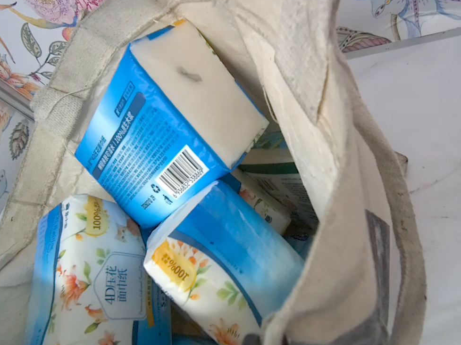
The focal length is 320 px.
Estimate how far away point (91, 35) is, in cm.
23.4
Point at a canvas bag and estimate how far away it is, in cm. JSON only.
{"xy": [283, 42], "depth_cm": 13.8}
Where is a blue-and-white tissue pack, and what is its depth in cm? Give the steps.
Position in the image: (176, 123)
Opposite edges: (117, 68), (207, 184)
Size in the image = sqrt((207 - 117)^2 + (184 - 68)^2) = 147 px
Actual size ≈ 8.5 cm
Distance = focal length * actual size / size in the image = 320 * 8.5 / 147 = 18.5 cm
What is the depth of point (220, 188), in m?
0.19
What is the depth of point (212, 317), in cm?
16.8
